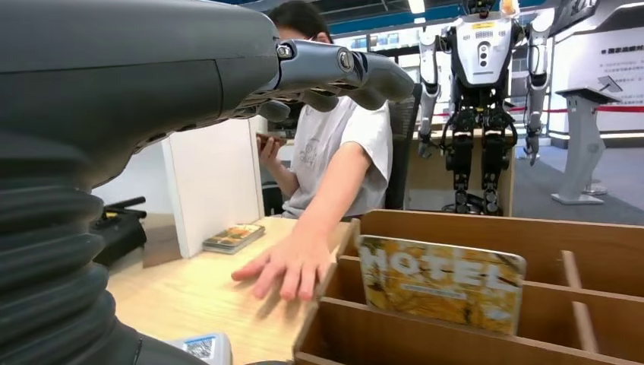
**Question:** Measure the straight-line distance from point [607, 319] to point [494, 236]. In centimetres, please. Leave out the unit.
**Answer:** 4.9

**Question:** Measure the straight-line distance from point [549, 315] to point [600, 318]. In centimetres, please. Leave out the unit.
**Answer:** 1.5

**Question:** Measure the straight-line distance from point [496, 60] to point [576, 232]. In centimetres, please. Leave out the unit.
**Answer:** 158.1

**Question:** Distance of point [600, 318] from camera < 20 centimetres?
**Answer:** yes

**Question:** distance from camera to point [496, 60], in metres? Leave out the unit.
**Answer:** 1.453

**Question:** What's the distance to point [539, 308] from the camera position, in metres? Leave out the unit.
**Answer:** 0.125

